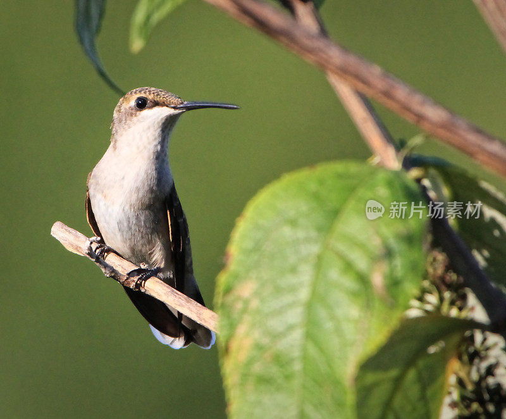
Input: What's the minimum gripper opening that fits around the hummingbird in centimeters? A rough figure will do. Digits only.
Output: 3
